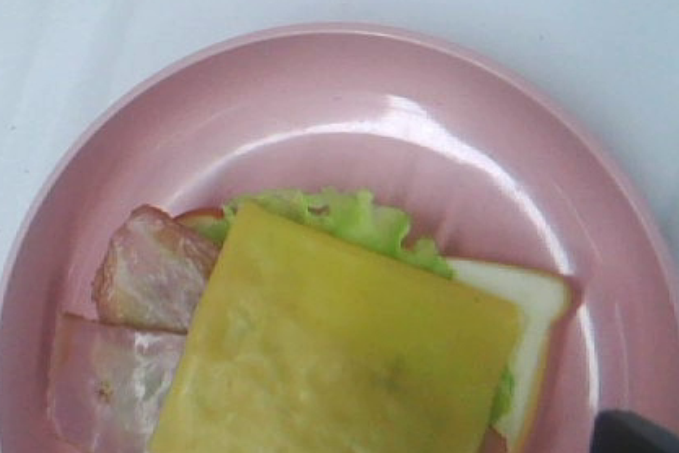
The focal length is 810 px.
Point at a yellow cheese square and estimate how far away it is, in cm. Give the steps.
Pixel: (341, 367)
Endpoints: (187, 337), (478, 448)
Apparent size = √((478 − 187)² + (448 − 337)²) = 311 px
True size ≈ 8.4 cm
Distance from the camera = focal length × true size ÷ apparent size = 810 × 8.4 ÷ 311 = 21.9 cm
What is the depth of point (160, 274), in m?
0.25
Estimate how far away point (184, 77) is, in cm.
25.4
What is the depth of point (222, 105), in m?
0.27
